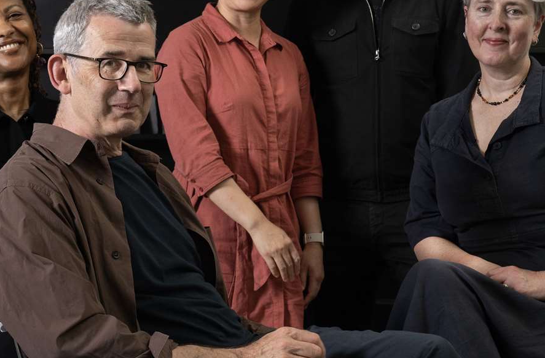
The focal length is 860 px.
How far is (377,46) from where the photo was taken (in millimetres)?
2751

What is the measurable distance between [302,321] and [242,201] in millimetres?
454

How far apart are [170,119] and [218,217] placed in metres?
0.32

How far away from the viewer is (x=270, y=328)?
6.47 ft

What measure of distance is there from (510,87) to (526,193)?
0.29 metres

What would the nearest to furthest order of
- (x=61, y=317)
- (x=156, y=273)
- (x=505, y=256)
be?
(x=61, y=317) → (x=156, y=273) → (x=505, y=256)

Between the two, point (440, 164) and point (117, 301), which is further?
point (440, 164)

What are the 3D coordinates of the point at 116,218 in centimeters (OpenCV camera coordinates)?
(-30, 8, 168)

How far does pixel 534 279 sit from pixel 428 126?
516 mm

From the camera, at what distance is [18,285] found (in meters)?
1.48

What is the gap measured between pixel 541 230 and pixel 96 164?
44.1 inches

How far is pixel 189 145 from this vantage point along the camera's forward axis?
8.08 ft

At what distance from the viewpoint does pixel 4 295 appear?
148cm

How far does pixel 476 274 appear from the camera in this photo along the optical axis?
1.95 m

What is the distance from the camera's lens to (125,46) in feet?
5.65

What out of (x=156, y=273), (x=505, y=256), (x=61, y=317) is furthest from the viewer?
(x=505, y=256)

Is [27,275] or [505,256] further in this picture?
[505,256]

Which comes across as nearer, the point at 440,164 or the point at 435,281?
the point at 435,281

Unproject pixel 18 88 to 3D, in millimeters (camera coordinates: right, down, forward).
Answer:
(-784, -280, 2622)

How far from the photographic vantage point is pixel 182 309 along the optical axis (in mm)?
1746

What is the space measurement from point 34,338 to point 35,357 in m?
0.04

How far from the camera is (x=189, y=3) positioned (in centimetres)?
397

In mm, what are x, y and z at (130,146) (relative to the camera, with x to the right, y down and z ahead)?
(-311, -71, 1877)
